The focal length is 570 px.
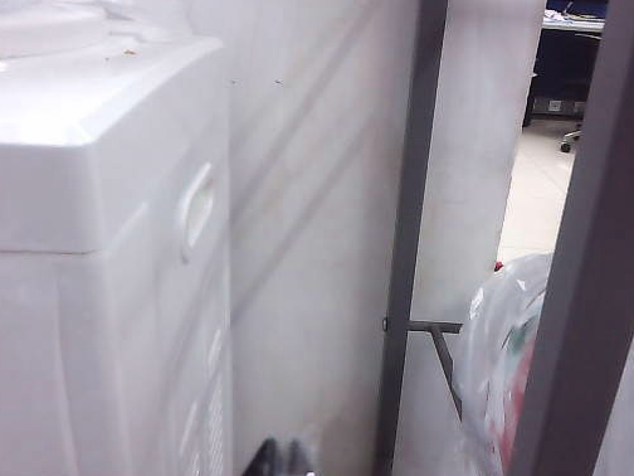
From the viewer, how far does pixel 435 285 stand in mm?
535

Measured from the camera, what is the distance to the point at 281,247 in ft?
1.739

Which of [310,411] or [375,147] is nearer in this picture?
[375,147]

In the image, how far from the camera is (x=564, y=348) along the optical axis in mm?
162

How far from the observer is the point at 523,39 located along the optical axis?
17.34 inches

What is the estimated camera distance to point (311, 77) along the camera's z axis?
1.516ft

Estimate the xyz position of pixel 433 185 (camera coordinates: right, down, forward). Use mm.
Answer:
(101, -45, 494)

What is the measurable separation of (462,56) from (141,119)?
0.297m

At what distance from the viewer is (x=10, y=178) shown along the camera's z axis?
0.186 metres

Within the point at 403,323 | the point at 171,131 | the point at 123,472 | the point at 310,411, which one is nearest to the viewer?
the point at 123,472

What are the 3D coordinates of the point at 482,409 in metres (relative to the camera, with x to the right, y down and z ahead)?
(0.110, 0.114, 0.383)

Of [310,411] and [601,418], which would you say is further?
[310,411]

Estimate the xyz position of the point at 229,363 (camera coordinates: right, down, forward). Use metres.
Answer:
(-0.083, 0.119, 0.552)

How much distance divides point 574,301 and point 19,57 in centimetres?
25.6

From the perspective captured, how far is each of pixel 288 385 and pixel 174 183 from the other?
0.352 meters

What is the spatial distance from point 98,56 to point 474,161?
1.029 ft

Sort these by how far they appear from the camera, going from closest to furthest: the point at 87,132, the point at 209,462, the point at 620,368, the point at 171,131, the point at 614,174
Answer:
1. the point at 614,174
2. the point at 620,368
3. the point at 87,132
4. the point at 171,131
5. the point at 209,462

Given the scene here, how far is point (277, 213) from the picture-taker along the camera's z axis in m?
0.516

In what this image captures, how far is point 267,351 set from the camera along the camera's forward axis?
57.9 cm

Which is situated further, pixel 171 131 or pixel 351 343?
pixel 351 343

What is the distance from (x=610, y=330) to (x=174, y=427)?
254 millimetres

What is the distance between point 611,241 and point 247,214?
0.396 m

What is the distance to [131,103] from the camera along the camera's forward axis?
22.4cm
